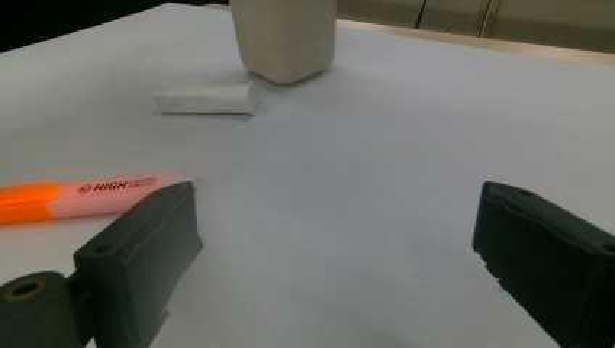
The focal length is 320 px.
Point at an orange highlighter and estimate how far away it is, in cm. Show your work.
Pixel: (80, 196)
Endpoints: (86, 181), (88, 214)
Apparent size = √((88 − 86)² + (214 − 181)²) = 33 px
Real size ≈ 2.1 cm
Depth = focal length × real size ÷ apparent size = 320 × 2.1 ÷ 33 = 20.4 cm
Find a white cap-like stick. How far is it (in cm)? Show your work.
Pixel: (206, 100)
Endpoints: (154, 99), (256, 99)
Apparent size = 256 − 154 = 102 px
Real size ≈ 9.2 cm
Depth = focal length × real size ÷ apparent size = 320 × 9.2 ÷ 102 = 28.9 cm
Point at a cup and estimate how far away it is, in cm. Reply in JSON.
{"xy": [285, 39], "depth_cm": 27.6}
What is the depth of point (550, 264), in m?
0.069
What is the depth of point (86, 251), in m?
0.060
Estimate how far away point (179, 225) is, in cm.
7.9
